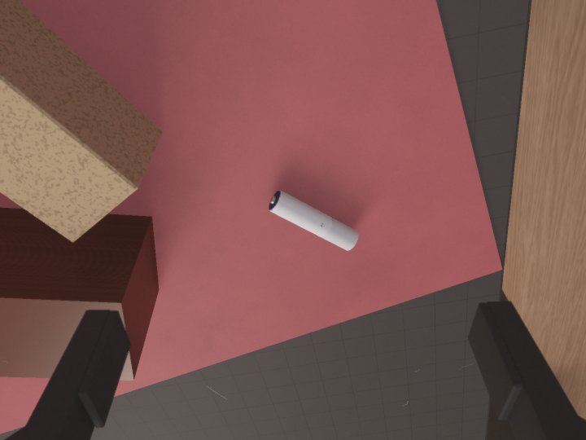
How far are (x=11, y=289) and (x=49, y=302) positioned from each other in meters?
0.01

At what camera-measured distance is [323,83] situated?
18.3 centimetres

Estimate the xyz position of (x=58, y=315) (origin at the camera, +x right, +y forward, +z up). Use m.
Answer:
(-0.088, 0.175, -0.036)

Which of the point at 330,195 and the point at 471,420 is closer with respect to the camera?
the point at 330,195

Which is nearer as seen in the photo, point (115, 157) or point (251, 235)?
point (115, 157)

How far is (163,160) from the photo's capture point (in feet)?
0.66

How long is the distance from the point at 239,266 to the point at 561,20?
1057 millimetres

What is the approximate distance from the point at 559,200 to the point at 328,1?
1.31m

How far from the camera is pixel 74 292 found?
0.573 ft

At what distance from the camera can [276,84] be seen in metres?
0.18

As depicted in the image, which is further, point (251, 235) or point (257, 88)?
point (251, 235)

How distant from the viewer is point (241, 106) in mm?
187

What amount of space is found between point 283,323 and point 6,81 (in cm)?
18.0

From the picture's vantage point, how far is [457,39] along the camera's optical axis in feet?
0.57

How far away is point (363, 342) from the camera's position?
277mm

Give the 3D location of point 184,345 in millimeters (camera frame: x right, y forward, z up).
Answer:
(-63, 271, -73)

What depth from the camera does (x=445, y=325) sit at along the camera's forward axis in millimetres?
271
